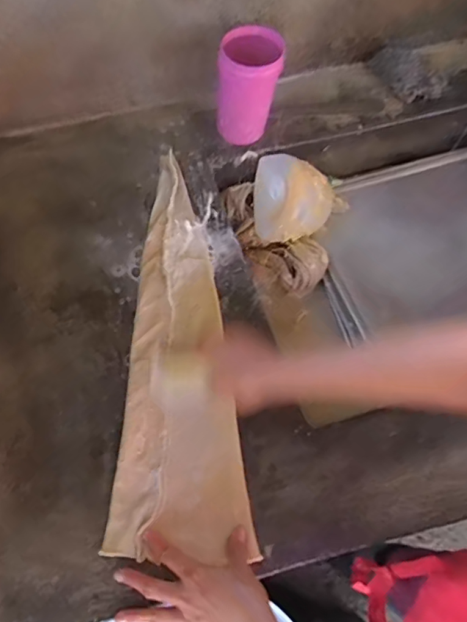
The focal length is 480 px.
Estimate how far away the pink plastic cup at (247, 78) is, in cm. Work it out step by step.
Edges: (254, 24), (242, 146)
Physical size ≈ 18.0 cm
Apparent size = sqrt((254 - 242)^2 + (146 - 24)^2) = 123 px
Depth = focal length * physical size / apparent size = 480 * 18.0 / 123 = 70.2 cm
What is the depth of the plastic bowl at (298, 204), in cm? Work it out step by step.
Edges: (284, 153), (284, 242)
Physical size ≈ 14.5 cm
Apparent size = 242 - 153 = 89 px
Depth = focal length * physical size / apparent size = 480 * 14.5 / 89 = 78.2 cm
